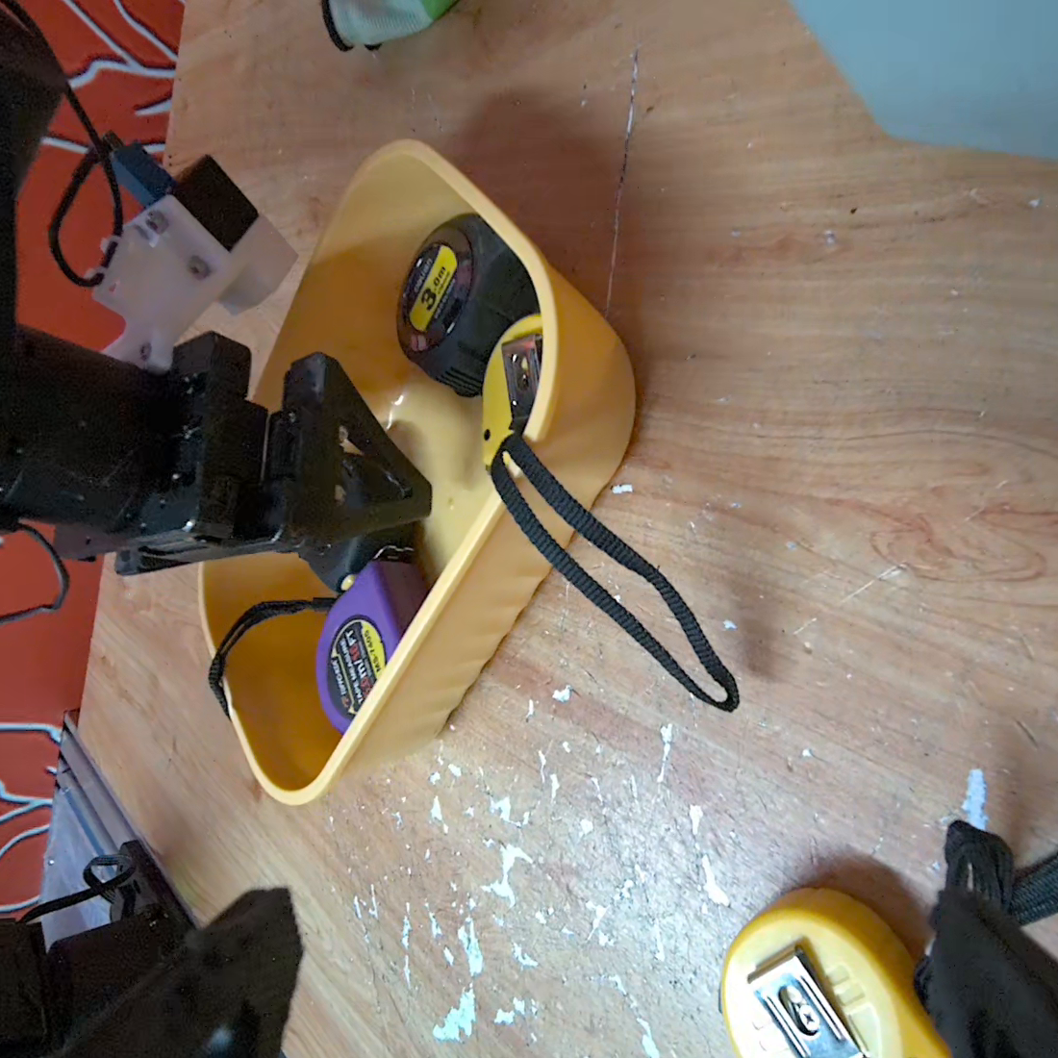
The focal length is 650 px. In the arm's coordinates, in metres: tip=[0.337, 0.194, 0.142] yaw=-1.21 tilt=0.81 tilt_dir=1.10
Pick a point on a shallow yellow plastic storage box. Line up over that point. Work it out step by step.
Shallow yellow plastic storage box: at (484, 566)
Spot straight below the gripper: (868, 779)
Gap right in the picture ≈ -0.117 m
Gap up in the picture ≈ 0.063 m
Picture right, in the arm's axes = (cos(yaw), sin(yaw)) = (cos(-1.21), sin(-1.21)) = (0.353, -0.936)
Picture up, in the arm's axes = (-sin(yaw), cos(yaw)) = (0.936, 0.353)
Move = gap right × picture right + gap up × picture up = -0.117 × (0.353, -0.936) + 0.063 × (0.936, 0.353) = (0.018, 0.132) m
New position = tip + move = (0.337, 0.194) + (0.018, 0.132) = (0.355, 0.326) m
Length of the move = √(0.018² + 0.132²) = 0.133 m
Lined up to begin with (within 0.02 m)? 0.133 ≥ 0.02, so no
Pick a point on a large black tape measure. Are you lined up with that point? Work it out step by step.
Large black tape measure: at (465, 294)
Spot straight below the gripper: (868, 779)
Gap right in the picture ≈ -0.145 m
Gap up in the picture ≈ 0.170 m
Picture right, in the arm's axes = (cos(yaw), sin(yaw)) = (cos(-1.21), sin(-1.21)) = (0.353, -0.936)
Picture up, in the arm's axes = (-sin(yaw), cos(yaw)) = (0.936, 0.353)
Move = gap right × picture right + gap up × picture up = -0.145 × (0.353, -0.936) + 0.170 × (0.936, 0.353) = (0.108, 0.196) m
New position = tip + move = (0.337, 0.194) + (0.108, 0.196) = (0.445, 0.390) m
Length of the move = √(0.108² + 0.196²) = 0.224 m
Lined up (within 0.02 m)? 0.224 ≥ 0.02, so no
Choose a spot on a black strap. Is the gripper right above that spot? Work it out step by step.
Black strap: at (580, 518)
Spot straight below the gripper: (868, 779)
Gap right in the picture ≈ -0.068 m
Gap up in the picture ≈ 0.074 m
Picture right, in the arm's axes = (cos(yaw), sin(yaw)) = (cos(-1.21), sin(-1.21)) = (0.353, -0.936)
Picture up, in the arm's axes = (-sin(yaw), cos(yaw)) = (0.936, 0.353)
Move = gap right × picture right + gap up × picture up = -0.068 × (0.353, -0.936) + 0.074 × (0.936, 0.353) = (0.045, 0.090) m
New position = tip + move = (0.337, 0.194) + (0.045, 0.090) = (0.382, 0.284) m
Length of the move = √(0.045² + 0.090²) = 0.101 m
Lined up (within 0.02 m)? 0.101 ≥ 0.02, so no
